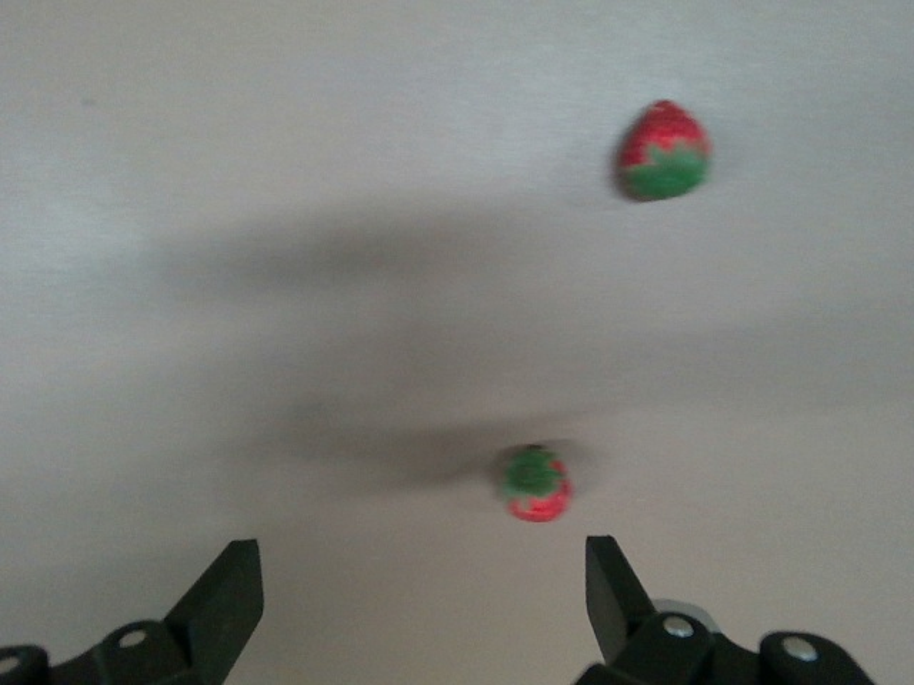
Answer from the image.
For this image, determine the depth of the small red strawberry at pixel (664, 157). (in cm)
19.6 centimeters
What does the small red strawberry at pixel (664, 157) measure across (cm)?
3.1 centimeters
